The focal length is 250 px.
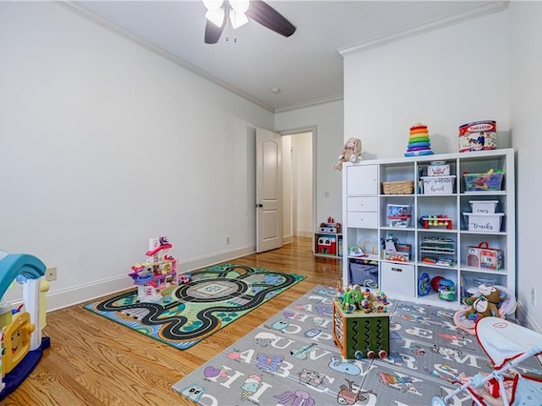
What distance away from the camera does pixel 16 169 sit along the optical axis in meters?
2.05

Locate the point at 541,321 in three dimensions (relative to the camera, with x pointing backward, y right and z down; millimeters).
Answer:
(-1466, 1614, 707)

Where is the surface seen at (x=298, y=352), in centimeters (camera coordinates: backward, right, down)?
(-155, 17, 91)

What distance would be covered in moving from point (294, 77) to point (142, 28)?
1940 millimetres

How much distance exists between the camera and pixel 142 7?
2.33 m

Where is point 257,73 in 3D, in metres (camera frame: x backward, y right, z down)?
(-3.58, -0.18, -1.81)

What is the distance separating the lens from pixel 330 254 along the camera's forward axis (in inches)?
162

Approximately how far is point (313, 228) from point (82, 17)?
12.8 feet

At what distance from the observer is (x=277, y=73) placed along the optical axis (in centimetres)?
356

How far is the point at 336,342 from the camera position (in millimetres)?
1615

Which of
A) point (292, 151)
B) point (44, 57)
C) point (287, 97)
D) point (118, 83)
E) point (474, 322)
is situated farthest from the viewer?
point (292, 151)

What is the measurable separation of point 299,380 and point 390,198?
1990 millimetres

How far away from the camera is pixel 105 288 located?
2556 millimetres

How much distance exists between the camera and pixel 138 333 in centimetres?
183

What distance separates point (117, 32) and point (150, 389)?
3.11 m

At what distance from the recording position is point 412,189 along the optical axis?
2335mm

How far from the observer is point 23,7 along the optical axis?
2066 millimetres

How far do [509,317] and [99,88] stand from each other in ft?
13.3

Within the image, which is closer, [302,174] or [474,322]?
[474,322]

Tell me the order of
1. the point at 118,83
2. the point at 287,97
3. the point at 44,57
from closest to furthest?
the point at 44,57 < the point at 118,83 < the point at 287,97

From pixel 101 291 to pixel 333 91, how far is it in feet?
13.4

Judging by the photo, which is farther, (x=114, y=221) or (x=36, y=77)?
(x=114, y=221)

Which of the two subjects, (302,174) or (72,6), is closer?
(72,6)
